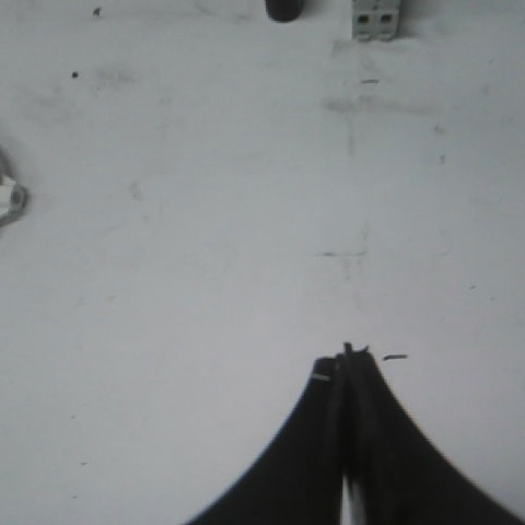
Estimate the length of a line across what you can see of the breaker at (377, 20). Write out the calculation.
Actual span ~ 3.5 cm
Edges: (352, 20), (398, 20)
Span in the image = 398 - 352 = 46 px
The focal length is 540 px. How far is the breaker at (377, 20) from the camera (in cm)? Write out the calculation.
Depth = focal length * actual span / span in the image = 540 * 3.5 / 46 = 41.1 cm
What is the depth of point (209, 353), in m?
0.342
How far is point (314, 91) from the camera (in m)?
0.420
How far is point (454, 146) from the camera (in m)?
0.398
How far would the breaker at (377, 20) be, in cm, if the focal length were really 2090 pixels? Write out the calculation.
Depth = focal length * actual span / span in the image = 2090 * 3.5 / 46 = 159.0 cm
